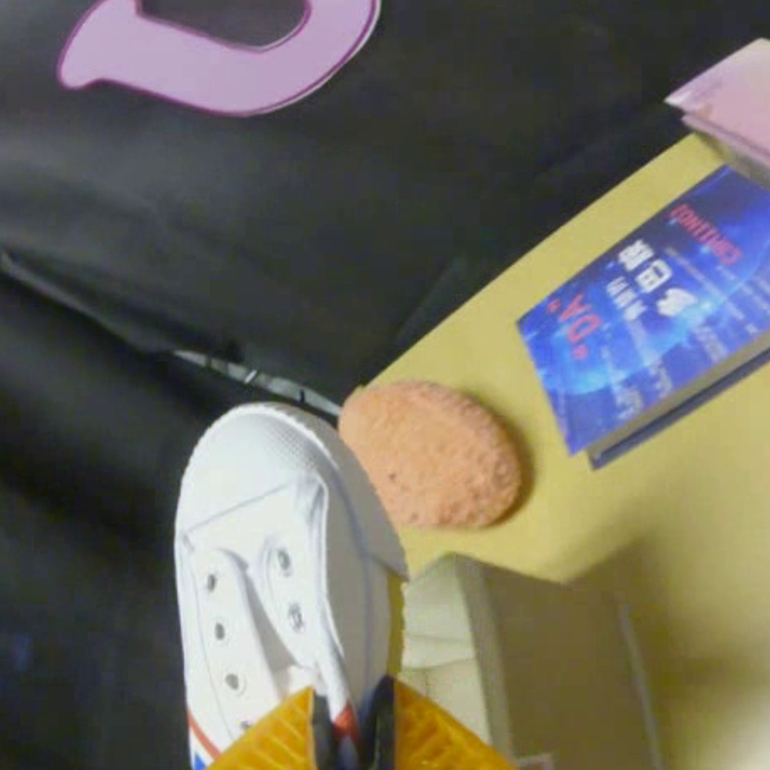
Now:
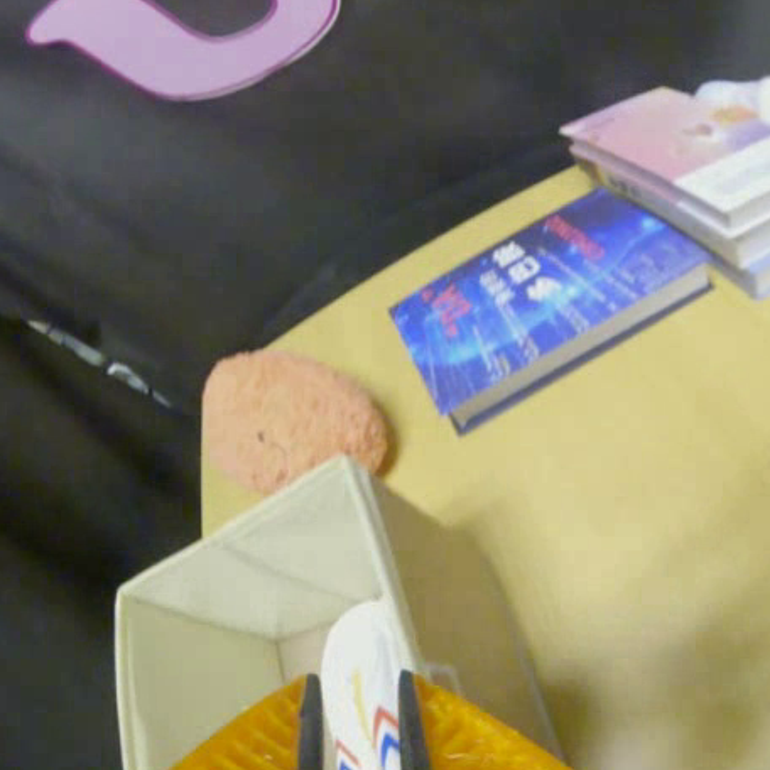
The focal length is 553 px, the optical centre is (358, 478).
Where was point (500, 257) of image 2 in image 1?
[627, 259]
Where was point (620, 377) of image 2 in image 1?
[761, 408]
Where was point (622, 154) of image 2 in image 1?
[741, 131]
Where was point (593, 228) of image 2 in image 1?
[725, 221]
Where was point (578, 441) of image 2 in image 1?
[713, 486]
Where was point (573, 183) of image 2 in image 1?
[697, 156]
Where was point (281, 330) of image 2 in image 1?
[421, 330]
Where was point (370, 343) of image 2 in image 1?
[502, 359]
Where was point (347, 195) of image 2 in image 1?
[460, 183]
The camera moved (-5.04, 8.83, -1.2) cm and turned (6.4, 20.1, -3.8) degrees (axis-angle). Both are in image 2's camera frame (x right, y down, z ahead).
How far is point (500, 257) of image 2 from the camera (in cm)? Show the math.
In image 1: (627, 259)
Lens distortion: too large to triangulate
Depth ~ 48.1 cm
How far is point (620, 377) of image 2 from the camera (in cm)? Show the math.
In image 1: (761, 408)
Lens distortion: too large to triangulate
Depth ~ 39.0 cm
